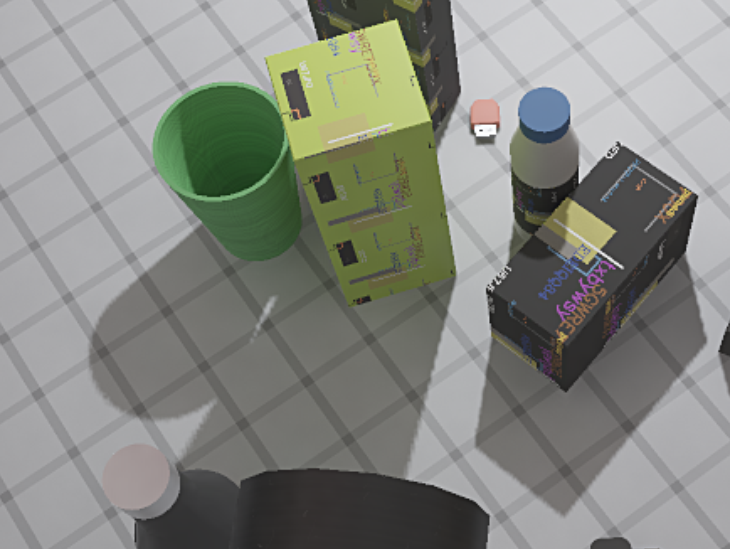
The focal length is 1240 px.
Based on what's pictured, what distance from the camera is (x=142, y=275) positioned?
86.0 centimetres

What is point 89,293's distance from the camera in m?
0.859

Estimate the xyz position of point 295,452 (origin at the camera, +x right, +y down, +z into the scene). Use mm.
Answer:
(-44, 113, 791)

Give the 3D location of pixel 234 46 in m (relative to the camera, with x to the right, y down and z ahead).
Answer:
(-0.094, -0.165, 0.930)

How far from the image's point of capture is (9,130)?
0.924m

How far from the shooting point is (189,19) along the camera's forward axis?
0.945 m

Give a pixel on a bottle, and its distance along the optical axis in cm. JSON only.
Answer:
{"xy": [542, 159], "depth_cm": 73.2}

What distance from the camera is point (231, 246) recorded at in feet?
2.730

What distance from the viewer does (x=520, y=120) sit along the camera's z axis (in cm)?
71.5

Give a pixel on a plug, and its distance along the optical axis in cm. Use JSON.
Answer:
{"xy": [485, 118], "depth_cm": 86.5}

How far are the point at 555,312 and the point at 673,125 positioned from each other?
20.8 cm

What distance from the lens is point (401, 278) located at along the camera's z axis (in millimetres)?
809

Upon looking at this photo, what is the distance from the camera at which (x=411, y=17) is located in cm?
76.1
